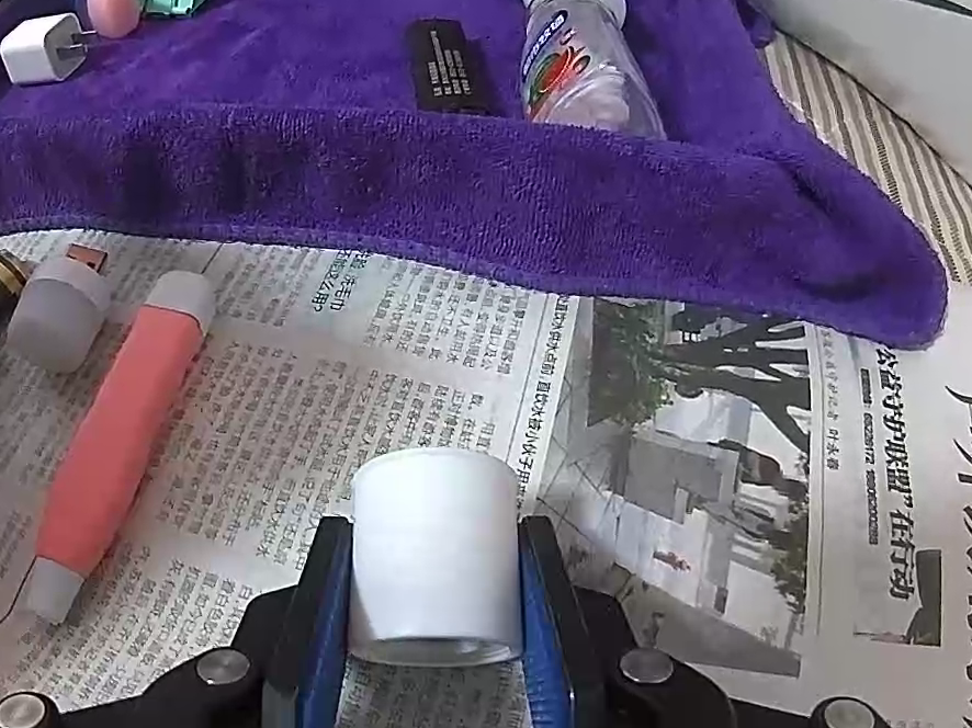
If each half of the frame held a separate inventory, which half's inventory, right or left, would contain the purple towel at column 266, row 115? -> left
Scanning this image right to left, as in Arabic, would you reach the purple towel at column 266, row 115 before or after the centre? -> after
